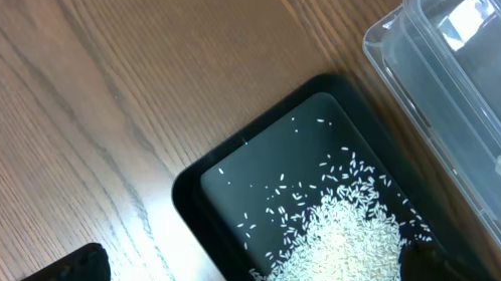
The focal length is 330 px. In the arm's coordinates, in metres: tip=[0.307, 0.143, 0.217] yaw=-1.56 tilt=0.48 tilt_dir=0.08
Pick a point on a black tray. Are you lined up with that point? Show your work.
Black tray: pixel (225, 187)
Where the gripper would land: (258, 184)
Gap right in the image ~ -0.032 m
Gap up in the image ~ -0.003 m
Image right, in the arm's axes = (cos(yaw), sin(yaw)) = (cos(-1.56), sin(-1.56)) = (0.011, -1.000)
Image up, in the arm's axes = (-sin(yaw), cos(yaw)) = (1.000, 0.011)
Move = gap right * image right + gap up * image up = -0.032 * (0.011, -1.000) + (-0.003) * (1.000, 0.011) = (-0.003, 0.032) m
New position = tip + move = (0.307, 0.143) + (-0.003, 0.032) = (0.304, 0.175) m
Distance to move = sqrt((-0.003)**2 + 0.032**2) = 0.032 m
Lined up (within 0.02 m)? 0.032 >= 0.02, so no
